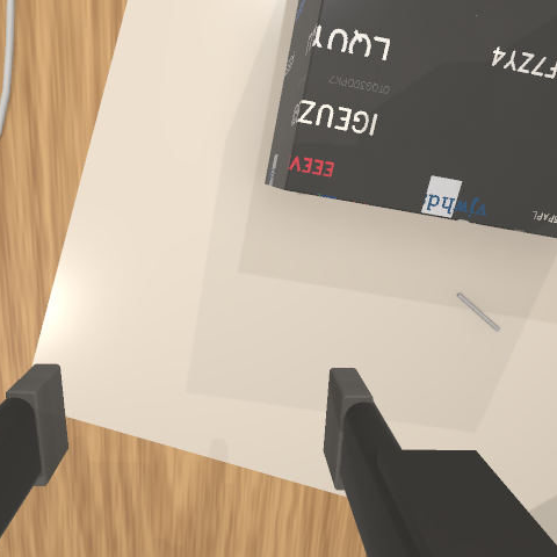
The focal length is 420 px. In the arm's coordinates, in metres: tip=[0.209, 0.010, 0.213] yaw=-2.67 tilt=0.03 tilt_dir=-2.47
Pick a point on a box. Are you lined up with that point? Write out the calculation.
Box: at (450, 110)
Where the gripper would land: (211, 269)
Gap right in the image ≈ 0.100 m
Gap up in the image ≈ 0.089 m
Image right, in the arm's axes = (cos(yaw), sin(yaw)) = (cos(-2.67), sin(-2.67)) = (-0.891, -0.454)
Image up, in the arm's axes = (-sin(yaw), cos(yaw)) = (0.454, -0.891)
Move = gap right × image right + gap up × image up = 0.100 × (-0.891, -0.454) + 0.089 × (0.454, -0.891) = (-0.049, -0.125) m
Target = tip + move = (0.209, 0.010) + (-0.049, -0.125) = (0.160, -0.115) m
Length of the move = √((-0.049)² + (-0.125)²) = 0.134 m
Lined up (within 0.02 m)? 0.134 ≥ 0.02, so no
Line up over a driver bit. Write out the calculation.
Driver bit: at (478, 312)
Where the gripper would land: (211, 269)
Gap right in the image ≈ 0.184 m
Gap up in the image ≈ -0.027 m
Image right, in the arm's axes = (cos(yaw), sin(yaw)) = (cos(-2.67), sin(-2.67)) = (-0.891, -0.454)
Image up, in the arm's axes = (-sin(yaw), cos(yaw)) = (0.454, -0.891)
Move = gap right × image right + gap up × image up = 0.184 × (-0.891, -0.454) + (-0.027) × (0.454, -0.891) = (-0.176, -0.059) m
Target = tip + move = (0.209, 0.010) + (-0.176, -0.059) = (0.033, -0.049) m
Length of the move = √((-0.176)² + (-0.059)²) = 0.186 m
Lined up before the move (within 0.02 m)? 0.186 ≥ 0.02, so no
